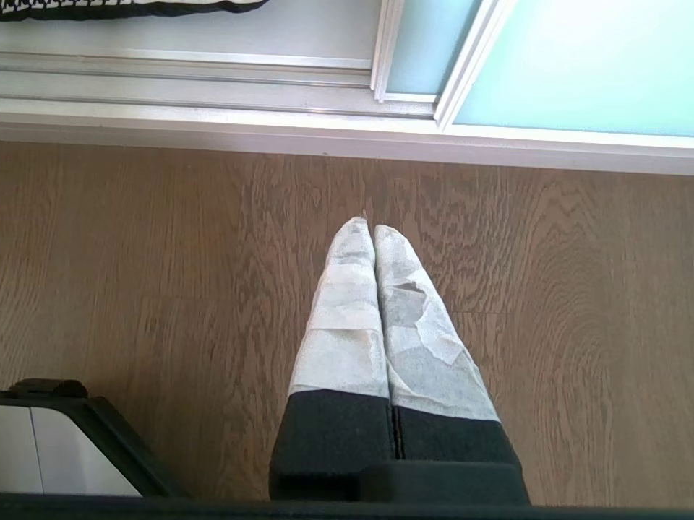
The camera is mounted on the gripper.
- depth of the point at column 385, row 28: 50 cm
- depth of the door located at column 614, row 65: 48 cm
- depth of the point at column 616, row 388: 64 cm
